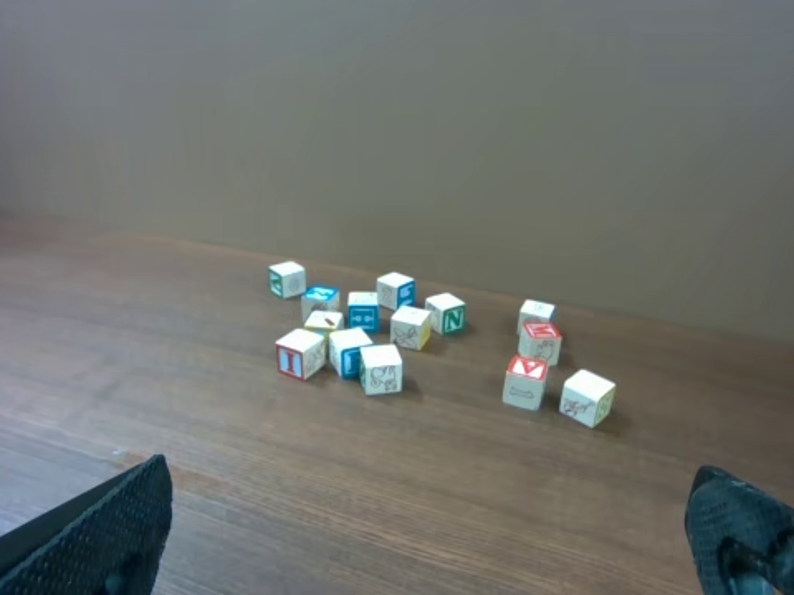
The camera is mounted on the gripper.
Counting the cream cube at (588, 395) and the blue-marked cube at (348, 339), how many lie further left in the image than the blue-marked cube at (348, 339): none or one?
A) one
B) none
B
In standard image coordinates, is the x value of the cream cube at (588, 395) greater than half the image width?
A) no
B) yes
B
